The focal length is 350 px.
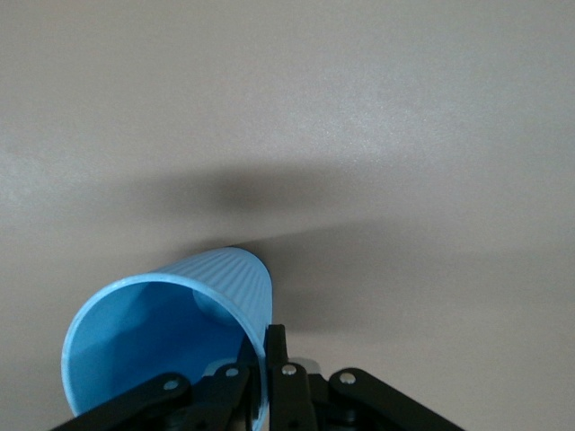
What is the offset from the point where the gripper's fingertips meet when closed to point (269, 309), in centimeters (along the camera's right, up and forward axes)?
(0.0, 0.8, 3.0)

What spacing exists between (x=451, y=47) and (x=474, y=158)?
0.226ft

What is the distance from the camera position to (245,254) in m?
0.221

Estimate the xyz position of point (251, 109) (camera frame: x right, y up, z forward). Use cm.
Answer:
(-2.4, 6.8, 22.0)

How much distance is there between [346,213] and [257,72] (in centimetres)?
10.5

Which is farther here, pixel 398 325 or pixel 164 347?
pixel 398 325

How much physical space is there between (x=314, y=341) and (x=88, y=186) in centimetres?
18.8

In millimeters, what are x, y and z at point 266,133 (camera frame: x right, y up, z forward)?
(-15, 53, 222)

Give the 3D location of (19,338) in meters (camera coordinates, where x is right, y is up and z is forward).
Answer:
(-0.200, -0.090, 0.255)

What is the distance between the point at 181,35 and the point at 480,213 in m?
0.220

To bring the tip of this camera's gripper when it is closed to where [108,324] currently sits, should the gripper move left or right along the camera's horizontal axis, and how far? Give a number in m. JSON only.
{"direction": "left", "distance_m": 0.070}

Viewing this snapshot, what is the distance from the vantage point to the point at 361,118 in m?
0.217

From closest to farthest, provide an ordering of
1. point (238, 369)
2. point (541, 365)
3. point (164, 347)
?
point (238, 369)
point (164, 347)
point (541, 365)

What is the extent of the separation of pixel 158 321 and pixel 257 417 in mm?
89

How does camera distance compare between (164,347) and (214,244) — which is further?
(214,244)

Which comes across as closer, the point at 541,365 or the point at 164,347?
the point at 164,347

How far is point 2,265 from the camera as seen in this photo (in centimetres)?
24.6

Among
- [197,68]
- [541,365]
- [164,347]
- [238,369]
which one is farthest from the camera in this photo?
[541,365]

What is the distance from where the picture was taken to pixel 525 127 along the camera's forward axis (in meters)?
0.213

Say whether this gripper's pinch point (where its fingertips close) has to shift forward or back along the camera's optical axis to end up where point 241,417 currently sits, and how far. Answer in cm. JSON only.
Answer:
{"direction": "back", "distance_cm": 6.0}

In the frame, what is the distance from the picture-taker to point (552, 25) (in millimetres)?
203

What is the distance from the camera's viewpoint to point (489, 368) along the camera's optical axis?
0.788 ft

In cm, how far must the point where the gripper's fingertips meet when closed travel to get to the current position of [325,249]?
8.6

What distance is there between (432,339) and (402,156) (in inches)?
5.03

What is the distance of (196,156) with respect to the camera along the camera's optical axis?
0.226 metres

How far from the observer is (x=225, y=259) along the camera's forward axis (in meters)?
0.190

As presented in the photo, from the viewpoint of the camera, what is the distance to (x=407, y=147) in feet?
0.717
